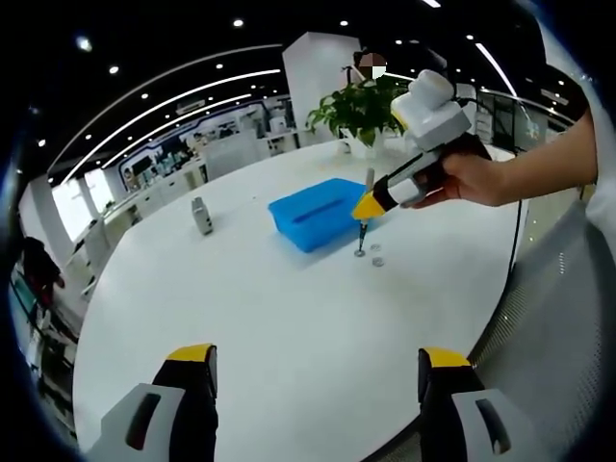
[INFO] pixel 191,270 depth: 13.2 inches
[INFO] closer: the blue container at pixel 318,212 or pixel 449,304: pixel 449,304
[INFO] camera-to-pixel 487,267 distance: 8.9 inches
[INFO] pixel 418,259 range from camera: 10.5 inches
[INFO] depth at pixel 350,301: 9.2 inches
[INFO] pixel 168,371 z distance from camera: 2.4 inches
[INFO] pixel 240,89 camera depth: 136.9 inches
